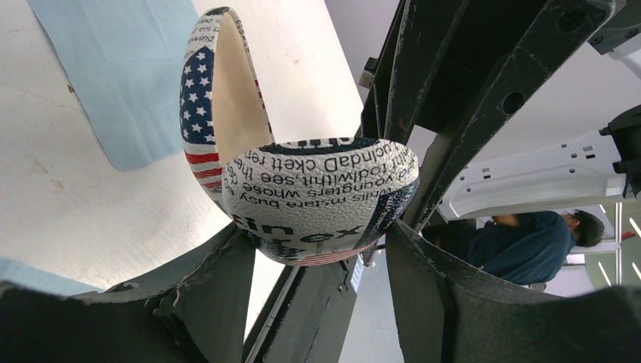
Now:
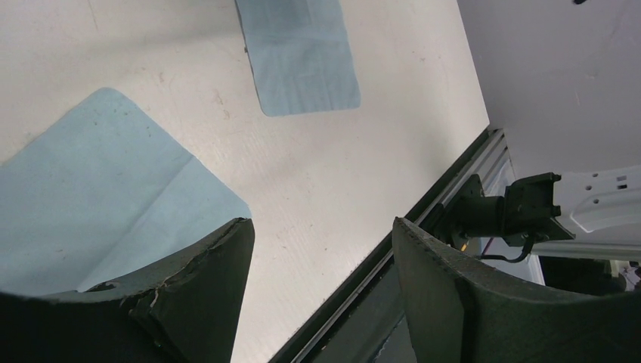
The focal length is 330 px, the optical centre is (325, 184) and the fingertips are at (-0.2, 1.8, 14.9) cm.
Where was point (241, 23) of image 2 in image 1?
[55, 52]
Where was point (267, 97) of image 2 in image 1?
[117, 146]
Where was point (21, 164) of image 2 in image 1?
out of view
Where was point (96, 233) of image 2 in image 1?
out of view
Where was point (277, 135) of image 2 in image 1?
[139, 192]
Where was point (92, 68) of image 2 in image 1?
out of view
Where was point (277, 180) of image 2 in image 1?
[150, 247]
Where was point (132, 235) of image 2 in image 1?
out of view
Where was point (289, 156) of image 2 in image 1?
[160, 212]
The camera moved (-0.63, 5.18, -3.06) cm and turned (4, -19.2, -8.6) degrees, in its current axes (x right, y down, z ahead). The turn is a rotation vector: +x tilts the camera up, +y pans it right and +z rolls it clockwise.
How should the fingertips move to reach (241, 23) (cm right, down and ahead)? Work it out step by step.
Match in image 1: (55, 52)
Lens distortion: small
Without the rotation = (55, 52) rotated by (-4, 19.2, 8.6) degrees = (224, 74)
Shift in y = 74 - 23 = 51 px
Pixels from centre = 74 - 184 = -110 px
Depth = (focal length * move down - pixels from centre * move ahead) / shift = (330 * 5.18 - (-110) * (-3.06)) / 51 = (1709.4 - 336.6) / 51 = 1372.8 / 51 = 26.9 cm
Right of the camera ~ -6.9 cm
Down from the camera ~ -13.3 cm
Offset = (right, down, depth) - fingertips = (-6.9, -13.3, 26.9) - (-0.2, 1.8, 14.9) = (-6.7, -15.1, 12.0) cm
Between the fingers? no
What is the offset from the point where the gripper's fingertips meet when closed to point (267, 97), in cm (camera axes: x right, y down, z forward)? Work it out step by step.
Match in image 1: (117, 146)
Lens distortion: small
Without the rotation = (117, 146) rotated by (-4, 19.2, 8.6) degrees = (254, 154)
Shift in y = 154 - 97 = 57 px
Pixels from centre = 154 - 184 = -30 px
Depth = (focal length * move down - pixels from centre * move ahead) / shift = (330 * 5.18 - (-30) * (-3.06)) / 57 = (1709.4 - 91.8) / 57 = 1617.6 / 57 = 28.4 cm
Right of the camera = (x - centre x) * depth / focal length = (267 - 325) * 28.4 / 330 = -5.0 cm
Down from the camera = (y - centre y) * depth / focal length = (97 - 184) * 28.4 / 330 = -7.5 cm
Offset = (right, down, depth) - fingertips = (-5.0, -7.5, 28.4) - (-0.2, 1.8, 14.9) = (-4.8, -9.3, 13.5) cm
Between the fingers? no
